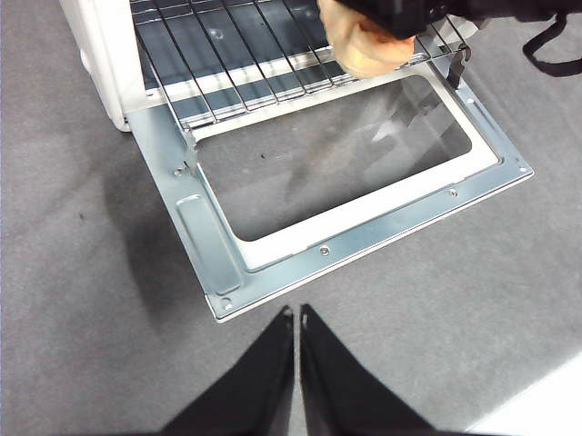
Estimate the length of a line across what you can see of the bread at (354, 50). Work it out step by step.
True size ~ 3.7 cm
Opposite edges: (345, 70), (369, 19)
Apparent size = sqrt((369 - 345)**2 + (70 - 19)**2) = 56 px
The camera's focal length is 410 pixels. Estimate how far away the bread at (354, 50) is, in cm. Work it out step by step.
Depth = focal length * true size / apparent size = 410 * 3.7 / 56 = 27.1 cm
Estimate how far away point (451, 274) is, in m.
0.347
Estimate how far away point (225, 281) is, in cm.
25.6
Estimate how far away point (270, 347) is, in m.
0.092
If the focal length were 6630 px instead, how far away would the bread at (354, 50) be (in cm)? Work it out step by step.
Depth = focal length * true size / apparent size = 6630 * 3.7 / 56 = 438.1 cm
